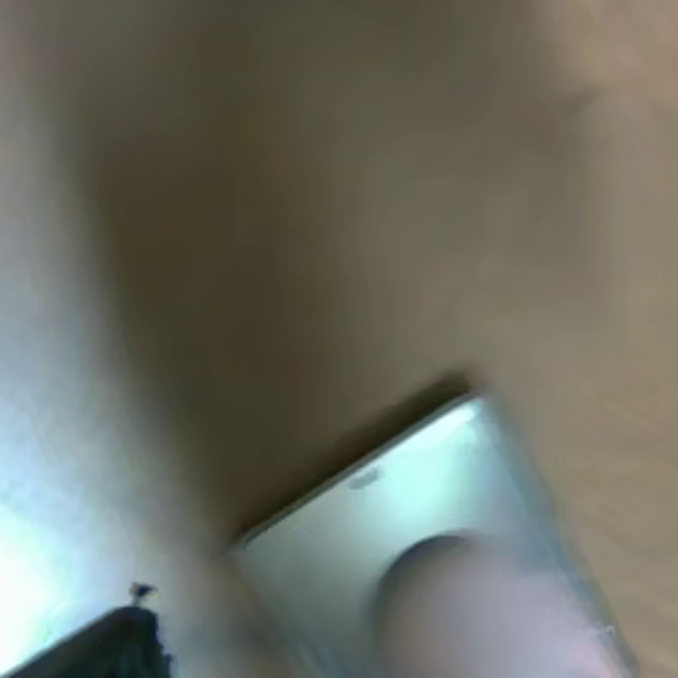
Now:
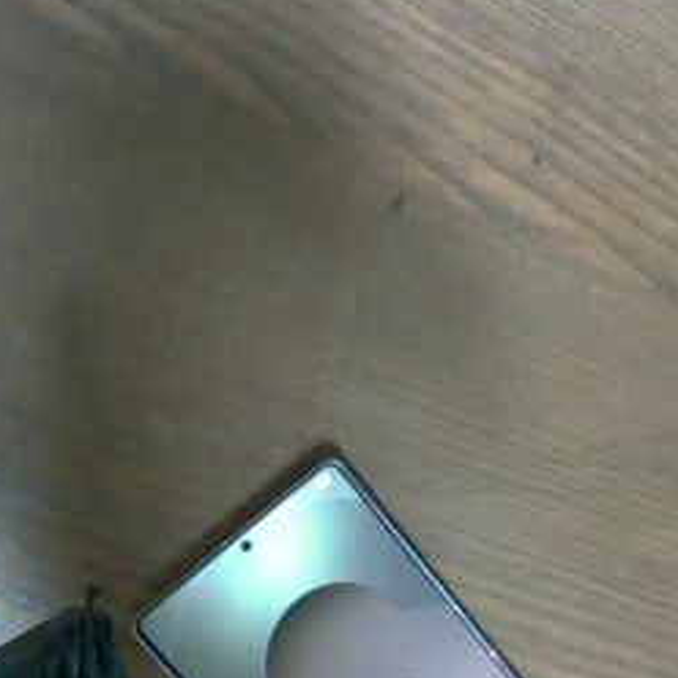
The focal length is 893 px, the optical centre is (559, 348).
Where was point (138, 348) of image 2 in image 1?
[273, 236]
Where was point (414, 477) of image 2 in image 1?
[550, 424]
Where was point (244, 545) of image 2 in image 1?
[370, 474]
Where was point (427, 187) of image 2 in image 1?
[618, 87]
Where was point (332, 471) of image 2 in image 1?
[468, 410]
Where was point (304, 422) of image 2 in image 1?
[445, 344]
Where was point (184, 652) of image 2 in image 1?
[282, 586]
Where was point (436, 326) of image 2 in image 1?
[601, 255]
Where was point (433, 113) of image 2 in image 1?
out of view
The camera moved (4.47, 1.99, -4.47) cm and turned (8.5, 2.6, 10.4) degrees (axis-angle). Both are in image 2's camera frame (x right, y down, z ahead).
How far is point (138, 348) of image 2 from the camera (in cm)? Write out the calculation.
In image 1: (273, 236)
Lens distortion: small
With the camera's turn undone = (273, 236) rotated by (-8.5, -2.6, -10.4) degrees = (225, 425)
Shift in x = 225 − 138 = 87 px
Pixels from centre = 225 − 559 = -334 px
Depth = (focal length × move right − pixels from centre × move ahead) / shift = (893 × 4.47 − (-334) × (-4.47)) / 87 = (3991.71 − 1492.98) / 87 = 2498.73 / 87 = 28.7 cm
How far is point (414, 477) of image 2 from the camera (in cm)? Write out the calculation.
In image 1: (550, 424)
Lens distortion: small
With the camera's turn undone = (550, 424) rotated by (-8.5, -2.6, -10.4) degrees = (535, 564)
Shift in x = 535 − 414 = 121 px
Pixels from centre = 535 − 559 = -24 px
Depth = (focal length × move right − pixels from centre × move ahead) / shift = (893 × 4.47 − (-24) × (-4.47)) / 121 = (3991.71 − 107.28) / 121 = 3884.43 / 121 = 32.1 cm
